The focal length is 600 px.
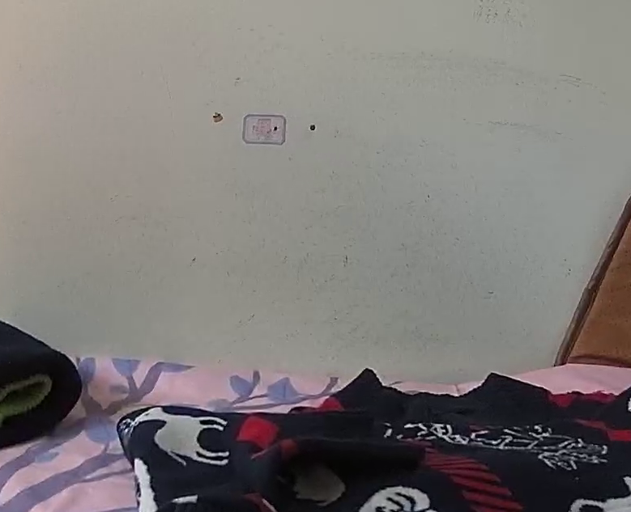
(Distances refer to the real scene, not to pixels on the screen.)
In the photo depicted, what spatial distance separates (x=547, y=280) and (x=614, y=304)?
2.70 inches

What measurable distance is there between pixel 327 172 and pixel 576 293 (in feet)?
0.796

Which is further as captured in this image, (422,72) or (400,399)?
(422,72)

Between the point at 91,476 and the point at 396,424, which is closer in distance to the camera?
the point at 91,476

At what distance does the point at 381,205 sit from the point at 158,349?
0.735 feet

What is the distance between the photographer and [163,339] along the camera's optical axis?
1.653ft

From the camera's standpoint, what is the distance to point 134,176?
19.35 inches

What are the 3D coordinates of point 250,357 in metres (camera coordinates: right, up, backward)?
(-0.055, -0.085, -0.507)

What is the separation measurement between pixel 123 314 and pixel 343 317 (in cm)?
18.8

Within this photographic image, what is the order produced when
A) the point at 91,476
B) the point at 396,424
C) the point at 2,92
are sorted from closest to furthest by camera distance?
the point at 91,476 < the point at 396,424 < the point at 2,92

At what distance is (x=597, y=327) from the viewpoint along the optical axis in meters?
0.500

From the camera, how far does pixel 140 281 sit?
19.69 inches

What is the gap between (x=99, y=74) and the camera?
0.480 m

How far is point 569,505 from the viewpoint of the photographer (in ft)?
0.799

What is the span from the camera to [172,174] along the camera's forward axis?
19.37 inches

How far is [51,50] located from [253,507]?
43.0cm

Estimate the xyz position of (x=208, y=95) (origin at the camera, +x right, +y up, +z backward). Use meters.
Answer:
(-0.087, 0.136, -0.485)

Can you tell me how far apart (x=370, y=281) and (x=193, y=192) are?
164mm

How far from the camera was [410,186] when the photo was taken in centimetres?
49.5

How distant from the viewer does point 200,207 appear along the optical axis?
495 mm

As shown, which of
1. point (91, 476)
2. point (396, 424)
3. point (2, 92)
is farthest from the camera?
point (2, 92)

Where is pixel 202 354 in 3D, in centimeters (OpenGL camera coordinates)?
(-9.7, -8.3, -50.6)

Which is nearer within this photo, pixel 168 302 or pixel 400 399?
pixel 400 399
